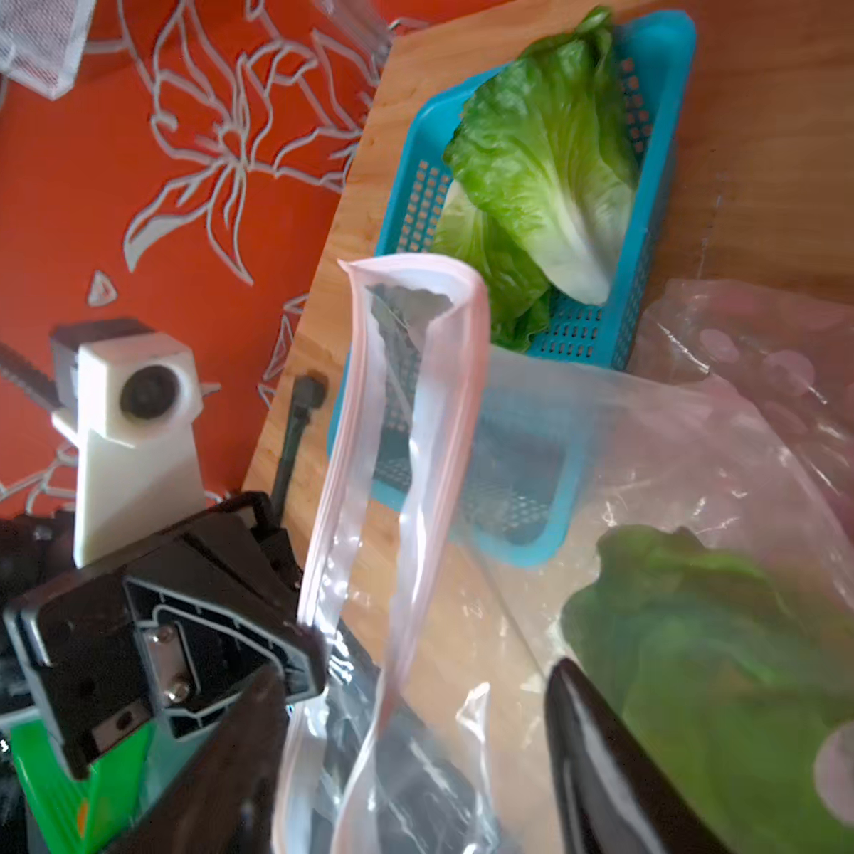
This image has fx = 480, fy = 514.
23 centimeters wide hole, the cabbage at (541, 161) pass or not
True or false?
true

Depth reading at the cabbage at (541, 161) in centimetres?
33.2 centimeters

